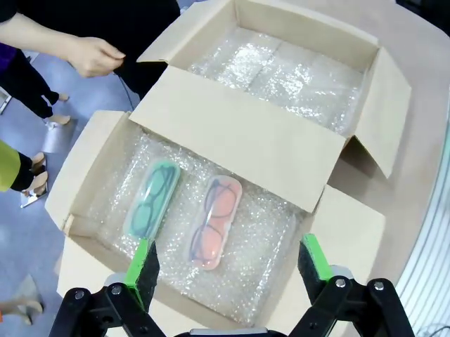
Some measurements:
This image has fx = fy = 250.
[INFO] the pink case near (216, 221) measured length: 16.9cm
[INFO] range to the pink case near (216, 221): 44.7cm
[INFO] depth to the mint-green case near (151, 199): 44.8cm
[INFO] the pink case near (216, 221) - width: 5.6cm
